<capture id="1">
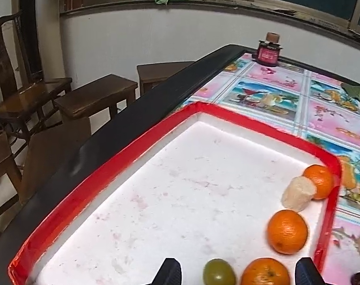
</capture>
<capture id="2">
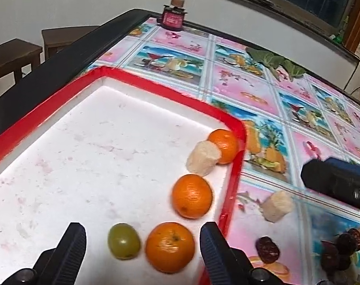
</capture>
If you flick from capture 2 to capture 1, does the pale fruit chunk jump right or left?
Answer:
right
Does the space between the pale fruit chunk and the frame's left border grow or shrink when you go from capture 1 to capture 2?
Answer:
shrink
